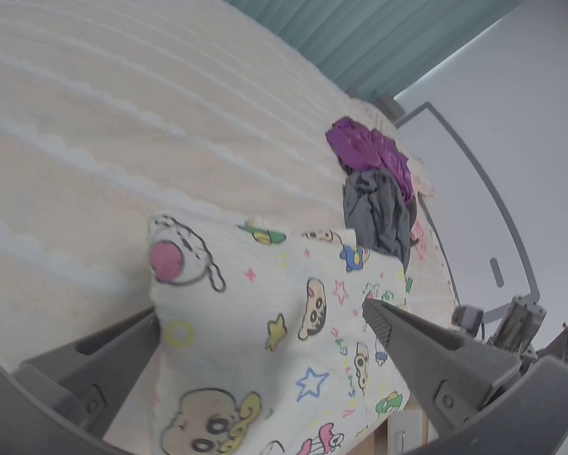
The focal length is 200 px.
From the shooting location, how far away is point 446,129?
106.6 centimetres

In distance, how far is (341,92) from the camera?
1.020m

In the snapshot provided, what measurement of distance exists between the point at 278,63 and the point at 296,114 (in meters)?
0.292

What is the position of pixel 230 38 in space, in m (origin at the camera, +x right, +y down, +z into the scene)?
(-0.131, -0.487, 0.373)

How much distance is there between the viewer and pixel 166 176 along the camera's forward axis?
0.152 m

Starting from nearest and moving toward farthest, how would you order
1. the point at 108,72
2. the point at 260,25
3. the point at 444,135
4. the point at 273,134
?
the point at 108,72
the point at 273,134
the point at 260,25
the point at 444,135

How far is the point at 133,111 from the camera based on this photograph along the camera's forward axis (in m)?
0.144

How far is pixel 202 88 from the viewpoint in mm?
226

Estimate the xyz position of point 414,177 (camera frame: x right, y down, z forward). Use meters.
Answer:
(0.711, -0.256, 0.962)

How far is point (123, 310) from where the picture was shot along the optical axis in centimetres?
9.7

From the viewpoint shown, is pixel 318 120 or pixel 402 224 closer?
pixel 402 224

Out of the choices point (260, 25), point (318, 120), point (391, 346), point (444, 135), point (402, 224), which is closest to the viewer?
point (391, 346)

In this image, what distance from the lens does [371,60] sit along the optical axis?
1.201m

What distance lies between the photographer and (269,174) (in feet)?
0.814

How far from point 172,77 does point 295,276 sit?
281 mm

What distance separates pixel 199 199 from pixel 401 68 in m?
1.996

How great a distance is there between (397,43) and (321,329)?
1909 millimetres

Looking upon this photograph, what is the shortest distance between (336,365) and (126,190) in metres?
0.209

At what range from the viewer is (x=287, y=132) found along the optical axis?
33.1cm

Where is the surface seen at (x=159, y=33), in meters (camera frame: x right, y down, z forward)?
(-0.210, -0.328, 0.207)

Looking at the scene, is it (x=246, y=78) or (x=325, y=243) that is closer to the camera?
(x=325, y=243)

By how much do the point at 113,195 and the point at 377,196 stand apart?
1.265 ft

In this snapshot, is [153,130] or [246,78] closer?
[153,130]
